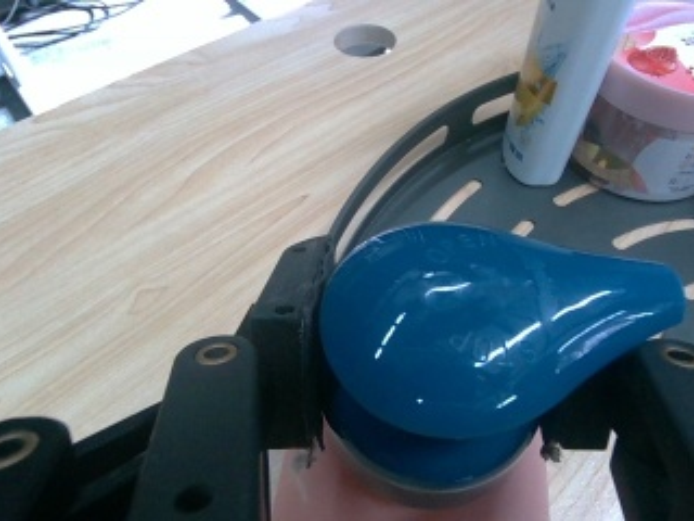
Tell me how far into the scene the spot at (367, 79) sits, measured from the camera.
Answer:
Somewhere near 13.7 inches.
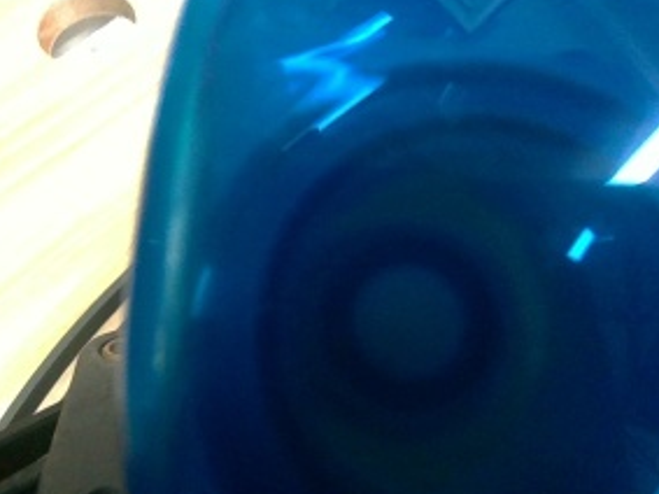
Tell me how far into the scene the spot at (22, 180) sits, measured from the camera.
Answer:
Somewhere near 8.3 inches.
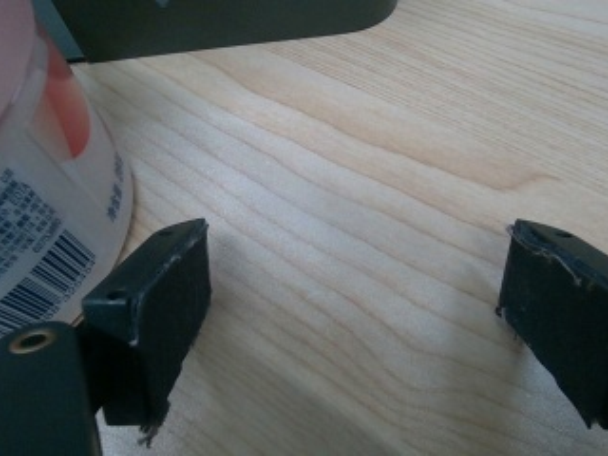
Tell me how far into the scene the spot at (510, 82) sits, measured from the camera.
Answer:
Somewhere near 5.4 inches.
